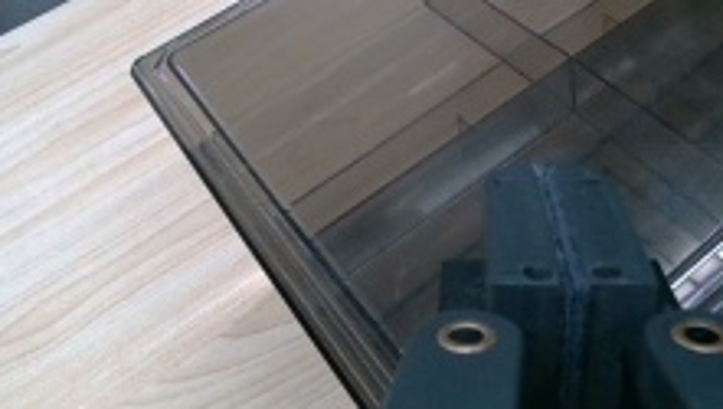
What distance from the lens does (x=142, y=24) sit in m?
0.363

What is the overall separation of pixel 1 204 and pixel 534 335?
283mm

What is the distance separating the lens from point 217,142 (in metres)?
0.150

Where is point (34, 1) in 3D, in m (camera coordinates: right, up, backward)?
(-0.634, 0.401, -1.491)

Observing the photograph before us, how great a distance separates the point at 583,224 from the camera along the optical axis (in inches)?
3.47

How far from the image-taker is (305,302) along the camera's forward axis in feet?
0.396

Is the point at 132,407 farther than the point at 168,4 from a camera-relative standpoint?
No

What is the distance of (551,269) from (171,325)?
0.638 feet

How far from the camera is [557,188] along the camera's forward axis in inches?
3.94

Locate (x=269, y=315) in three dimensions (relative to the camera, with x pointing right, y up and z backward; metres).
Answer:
(-0.029, -0.037, -0.244)

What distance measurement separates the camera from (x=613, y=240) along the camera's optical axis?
0.276 feet

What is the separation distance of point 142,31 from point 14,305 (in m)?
0.147

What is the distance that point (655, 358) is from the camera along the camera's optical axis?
6.6cm

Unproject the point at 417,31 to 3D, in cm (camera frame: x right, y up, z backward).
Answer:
(1.6, 4.9, -19.9)

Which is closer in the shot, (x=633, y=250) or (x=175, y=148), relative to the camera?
(x=633, y=250)

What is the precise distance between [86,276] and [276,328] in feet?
0.264

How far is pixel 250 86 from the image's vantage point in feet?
0.602

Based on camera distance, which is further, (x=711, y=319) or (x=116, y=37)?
(x=116, y=37)

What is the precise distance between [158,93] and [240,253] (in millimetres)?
105

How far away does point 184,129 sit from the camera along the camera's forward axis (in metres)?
0.156

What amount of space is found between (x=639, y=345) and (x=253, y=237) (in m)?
0.076

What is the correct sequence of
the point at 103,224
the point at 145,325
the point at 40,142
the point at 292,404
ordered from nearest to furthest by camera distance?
the point at 292,404 → the point at 145,325 → the point at 103,224 → the point at 40,142

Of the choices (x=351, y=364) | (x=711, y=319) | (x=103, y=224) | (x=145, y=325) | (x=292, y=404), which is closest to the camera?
(x=711, y=319)
